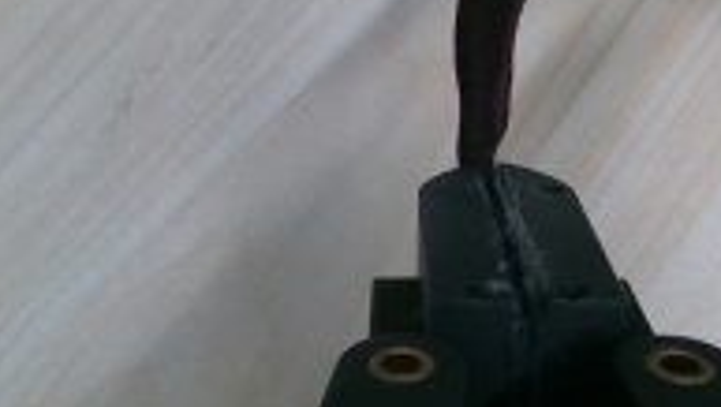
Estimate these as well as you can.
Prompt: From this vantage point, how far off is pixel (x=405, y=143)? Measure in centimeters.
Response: 15 centimeters

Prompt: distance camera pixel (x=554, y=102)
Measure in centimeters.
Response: 15 centimeters

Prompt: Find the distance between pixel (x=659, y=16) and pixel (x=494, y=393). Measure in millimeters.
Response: 97 millimeters

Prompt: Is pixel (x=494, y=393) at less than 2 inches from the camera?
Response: Nope

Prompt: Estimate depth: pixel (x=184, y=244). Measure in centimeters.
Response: 15 centimeters

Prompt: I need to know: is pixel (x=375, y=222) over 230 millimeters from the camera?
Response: Nope

